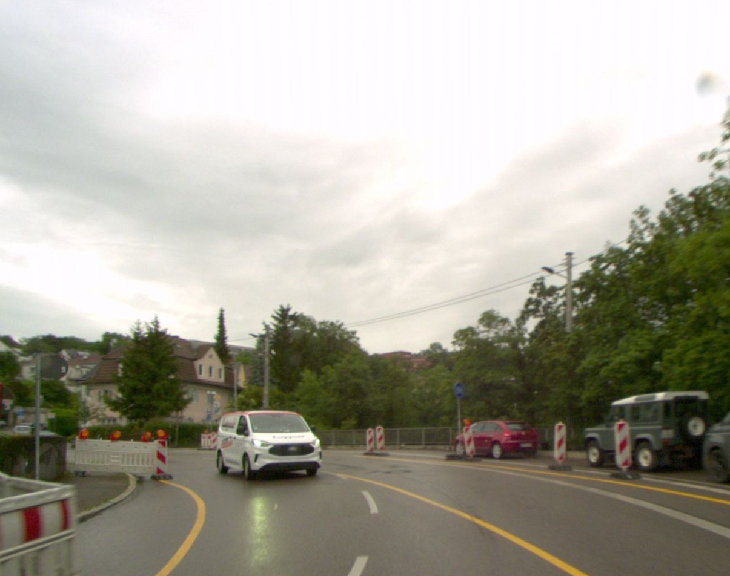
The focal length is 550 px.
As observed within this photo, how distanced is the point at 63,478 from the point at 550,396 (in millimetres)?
19084

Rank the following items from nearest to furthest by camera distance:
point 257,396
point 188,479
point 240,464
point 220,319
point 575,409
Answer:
point 240,464 → point 188,479 → point 575,409 → point 257,396 → point 220,319

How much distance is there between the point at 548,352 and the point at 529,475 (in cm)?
1321

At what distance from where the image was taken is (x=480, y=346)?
1154 inches

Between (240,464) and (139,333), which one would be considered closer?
(240,464)

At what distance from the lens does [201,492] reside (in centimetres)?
1391

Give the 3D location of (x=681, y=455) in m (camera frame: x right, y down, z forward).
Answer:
(7.59, 3.86, 11.68)

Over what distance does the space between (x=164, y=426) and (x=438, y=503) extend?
155 ft

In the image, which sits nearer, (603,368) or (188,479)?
(188,479)

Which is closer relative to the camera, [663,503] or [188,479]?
[663,503]

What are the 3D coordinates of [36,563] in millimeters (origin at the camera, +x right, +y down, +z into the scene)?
(-2403, 2049, 4323)

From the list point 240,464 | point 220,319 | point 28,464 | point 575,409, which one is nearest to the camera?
point 28,464

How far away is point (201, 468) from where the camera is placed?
21800mm

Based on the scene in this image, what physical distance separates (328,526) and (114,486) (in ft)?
32.3

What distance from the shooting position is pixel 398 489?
1228cm

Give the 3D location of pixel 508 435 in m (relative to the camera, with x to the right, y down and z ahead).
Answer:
(5.22, 5.29, 19.17)

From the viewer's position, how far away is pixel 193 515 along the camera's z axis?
1060 centimetres

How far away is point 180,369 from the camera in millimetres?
59482

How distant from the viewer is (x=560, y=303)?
28.4m

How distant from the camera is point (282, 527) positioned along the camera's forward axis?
28.0 feet

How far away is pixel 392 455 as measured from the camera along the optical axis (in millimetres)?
24189

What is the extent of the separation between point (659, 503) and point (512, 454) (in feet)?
35.5

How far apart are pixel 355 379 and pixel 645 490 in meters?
48.9
